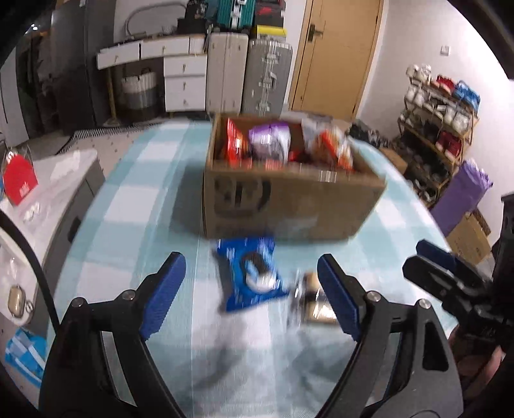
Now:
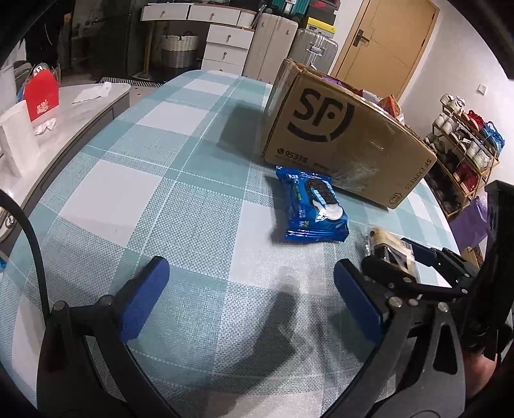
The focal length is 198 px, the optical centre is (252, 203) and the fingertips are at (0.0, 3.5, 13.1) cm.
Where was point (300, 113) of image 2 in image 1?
[220, 201]
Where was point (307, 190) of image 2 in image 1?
[242, 267]
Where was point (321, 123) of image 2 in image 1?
[242, 203]
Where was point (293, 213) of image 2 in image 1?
[232, 289]
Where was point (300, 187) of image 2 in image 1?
[235, 265]
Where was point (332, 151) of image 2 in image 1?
[263, 218]
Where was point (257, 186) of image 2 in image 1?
[205, 263]
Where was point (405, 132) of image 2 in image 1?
[336, 182]
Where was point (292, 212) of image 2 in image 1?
[232, 287]
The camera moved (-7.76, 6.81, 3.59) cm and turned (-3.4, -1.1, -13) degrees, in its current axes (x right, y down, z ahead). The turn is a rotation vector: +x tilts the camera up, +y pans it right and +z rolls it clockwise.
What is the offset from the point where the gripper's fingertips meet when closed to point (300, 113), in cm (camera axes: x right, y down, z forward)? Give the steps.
Same point in image 1: (220, 201)
Lens distortion: small
Corrected for the turn = (220, 201) rotated by (3.4, 1.1, 13) degrees = (226, 183)
Parallax in x = 226 − 300 = -74 px
Pixels from centre = 226 − 252 = -26 px
Depth = (focal length × move right − pixels from centre × move ahead) / parallax = (198 × (-7.76) − (-26) × 3.59) / (-74) = (-1536.48 − (-93.34)) / (-74) = -1443.14 / (-74) = 19.5 cm
Right of the camera ≈ 5.2 cm
Down from the camera ≈ -9.7 cm
From the fingertips = (right, down, depth) − fingertips = (5.2, -9.7, 19.5) − (0.0, 3.5, 13.1) = (5.2, -13.2, 6.4) cm
Between the fingers? no
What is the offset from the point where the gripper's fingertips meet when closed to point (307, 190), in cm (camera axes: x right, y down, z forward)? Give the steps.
Same point in image 1: (242, 267)
Lens distortion: small
Corrected for the turn = (242, 267) rotated by (3.4, 1.1, 13) degrees = (233, 251)
Parallax in x = 233 − 307 = -74 px
Pixels from centre = 233 − 252 = -19 px
Depth = (focal length × move right − pixels from centre × move ahead) / parallax = (198 × (-7.76) − (-19) × 3.59) / (-74) = (-1536.48 − (-68.21)) / (-74) = -1468.27 / (-74) = 19.8 cm
Right of the camera ≈ 5.8 cm
Down from the camera ≈ -1.3 cm
From the fingertips = (right, down, depth) − fingertips = (5.8, -1.3, 19.8) − (0.0, 3.5, 13.1) = (5.8, -4.8, 6.7) cm
Between the fingers? no
